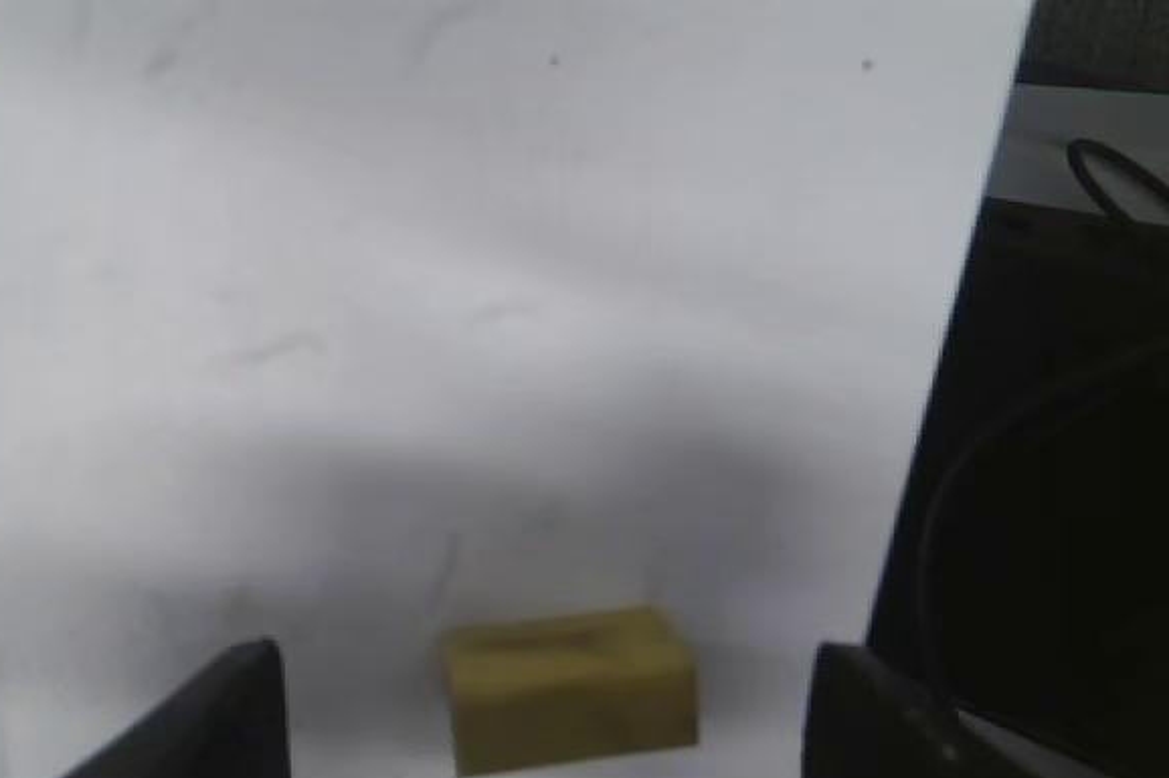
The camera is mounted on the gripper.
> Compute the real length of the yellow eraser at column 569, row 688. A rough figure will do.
Around 32 mm, longest side.
